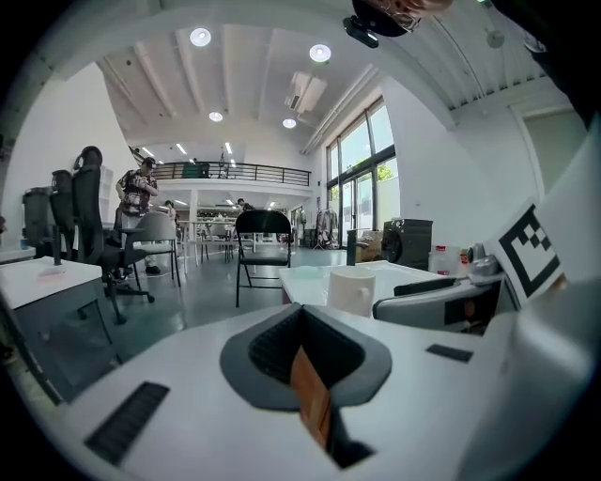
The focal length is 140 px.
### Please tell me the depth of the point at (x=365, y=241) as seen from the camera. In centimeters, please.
273.5 centimeters

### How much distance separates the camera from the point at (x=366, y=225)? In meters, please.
3.714 meters

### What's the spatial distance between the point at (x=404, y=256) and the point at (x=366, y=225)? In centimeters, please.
227.3 centimeters

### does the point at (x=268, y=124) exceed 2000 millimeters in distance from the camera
yes

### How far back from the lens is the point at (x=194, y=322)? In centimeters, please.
74.8 centimeters

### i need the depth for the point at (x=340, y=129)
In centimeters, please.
430.4 centimeters

